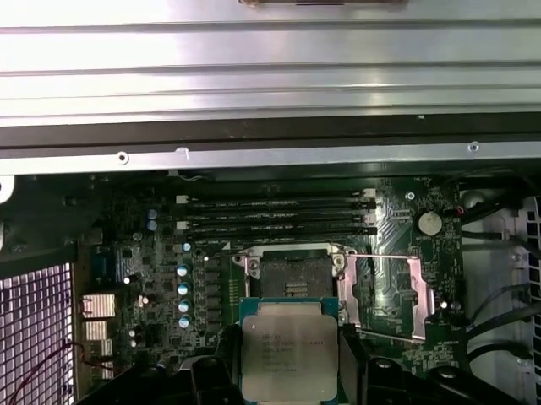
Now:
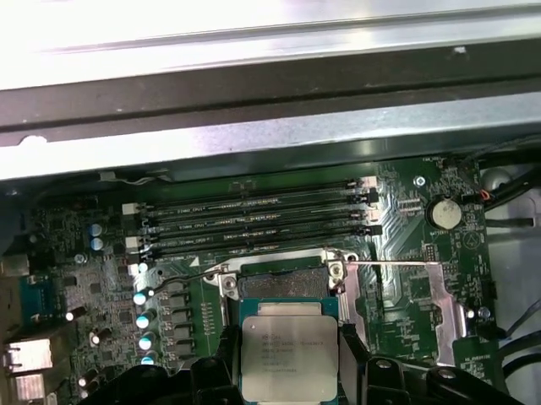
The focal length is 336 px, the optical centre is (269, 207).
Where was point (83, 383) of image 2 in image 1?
[132, 334]
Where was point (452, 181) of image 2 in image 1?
[436, 198]
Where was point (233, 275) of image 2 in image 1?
[257, 258]
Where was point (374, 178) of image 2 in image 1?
[373, 190]
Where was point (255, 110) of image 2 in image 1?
[305, 142]
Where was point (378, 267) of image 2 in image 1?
[372, 261]
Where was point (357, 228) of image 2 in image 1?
[358, 228]
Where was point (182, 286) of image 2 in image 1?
[215, 264]
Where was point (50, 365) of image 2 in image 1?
[113, 315]
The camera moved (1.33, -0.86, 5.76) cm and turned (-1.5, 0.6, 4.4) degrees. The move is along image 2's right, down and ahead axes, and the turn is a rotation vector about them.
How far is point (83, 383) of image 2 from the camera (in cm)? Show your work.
Match in image 1: (132, 334)
Lens distortion: small
Without the rotation = (132, 334) rotated by (1.5, -0.6, -4.4) degrees = (139, 335)
Shift in x = 139 - 83 = 56 px
Pixels from centre = 139 - 269 = -130 px
Depth = (focal length * move right - pixels from centre * move ahead) / shift = (336 * 1.33 - (-130) * 5.76) / 56 = (446.88 - (-748.8)) / 56 = 1195.68 / 56 = 21.4 cm
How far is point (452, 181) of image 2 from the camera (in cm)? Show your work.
Match in image 1: (436, 198)
Lens distortion: small
Without the rotation = (436, 198) rotated by (1.5, -0.6, -4.4) degrees = (430, 177)
Shift in x = 430 - 452 = -22 px
Pixels from centre = 430 - 269 = 161 px
Depth = (focal length * move right - pixels from centre * move ahead) / shift = (336 * 1.33 - 161 * 5.76) / (-22) = (446.88 - 927.36) / (-22) = -480.48 / (-22) = 21.8 cm
